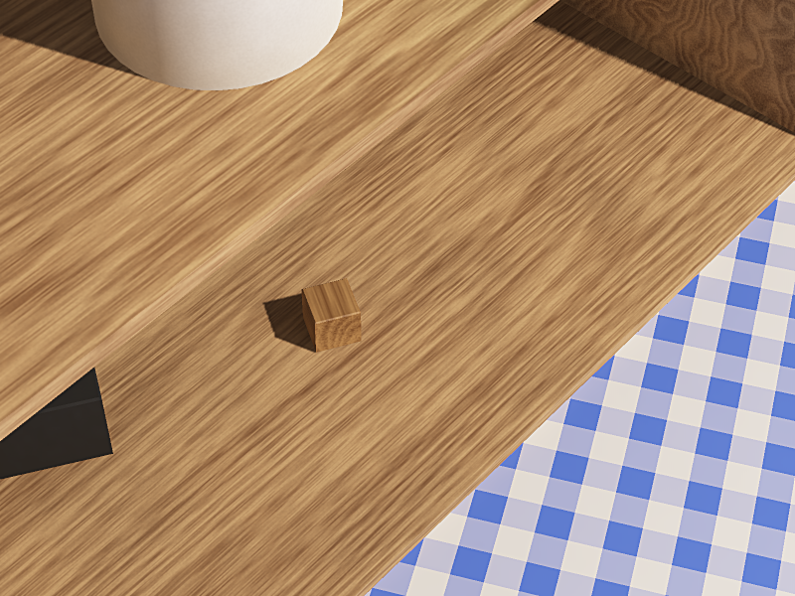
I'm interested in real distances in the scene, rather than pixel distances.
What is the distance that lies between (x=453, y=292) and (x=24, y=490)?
17.6cm

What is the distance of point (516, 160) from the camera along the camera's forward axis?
2.373 feet

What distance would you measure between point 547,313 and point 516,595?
12.0 centimetres

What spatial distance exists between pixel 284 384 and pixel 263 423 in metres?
0.019

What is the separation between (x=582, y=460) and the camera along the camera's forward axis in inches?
25.03

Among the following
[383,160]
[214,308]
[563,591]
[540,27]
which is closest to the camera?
[563,591]

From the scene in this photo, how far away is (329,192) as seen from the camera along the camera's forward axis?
71.1 cm

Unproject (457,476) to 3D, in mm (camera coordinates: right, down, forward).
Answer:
(21, 63, 624)

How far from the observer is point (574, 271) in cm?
68.5

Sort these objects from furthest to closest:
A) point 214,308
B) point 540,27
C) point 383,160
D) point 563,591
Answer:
point 540,27 > point 383,160 > point 214,308 > point 563,591

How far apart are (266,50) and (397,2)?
0.046 meters

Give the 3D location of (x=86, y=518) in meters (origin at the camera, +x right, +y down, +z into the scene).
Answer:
(-0.107, 0.076, 0.613)

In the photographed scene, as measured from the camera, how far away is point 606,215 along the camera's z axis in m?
0.704

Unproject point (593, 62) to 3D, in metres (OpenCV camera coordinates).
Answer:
(0.084, -0.101, 0.761)

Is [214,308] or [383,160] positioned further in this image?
[383,160]

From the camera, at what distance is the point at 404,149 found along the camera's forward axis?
727mm

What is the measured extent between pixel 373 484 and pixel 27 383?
0.821ft

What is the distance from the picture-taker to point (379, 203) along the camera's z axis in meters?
0.708

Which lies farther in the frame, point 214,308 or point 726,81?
point 726,81

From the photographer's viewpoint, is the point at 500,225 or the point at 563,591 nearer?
the point at 563,591

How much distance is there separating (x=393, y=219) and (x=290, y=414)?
0.336ft

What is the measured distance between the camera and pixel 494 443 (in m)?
0.633

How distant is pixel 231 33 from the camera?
43.2cm
